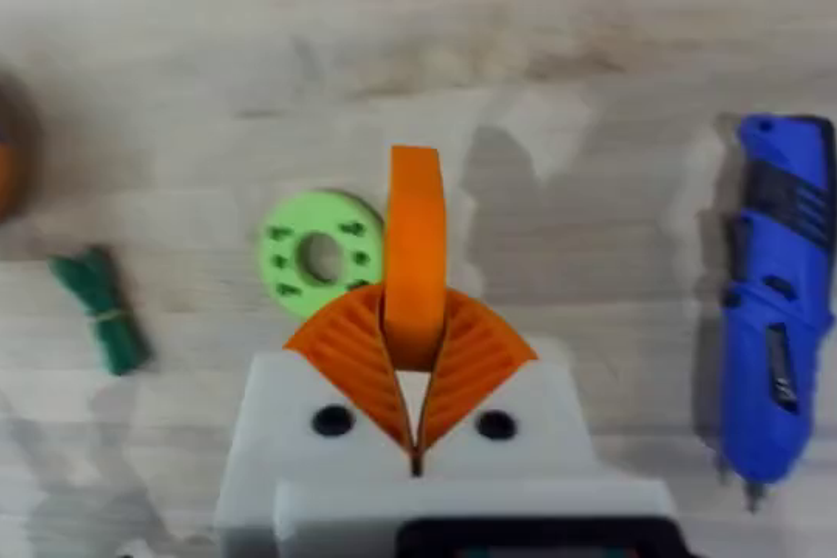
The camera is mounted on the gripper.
The longest measurement of the blue screwdriver located at column 785, row 223 is around 20.4 centimetres.
